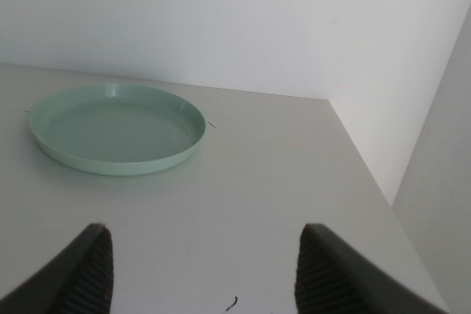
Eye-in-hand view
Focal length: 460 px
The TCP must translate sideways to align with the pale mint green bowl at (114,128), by 3.4 in left.
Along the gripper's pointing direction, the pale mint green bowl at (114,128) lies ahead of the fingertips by 14.5 in.
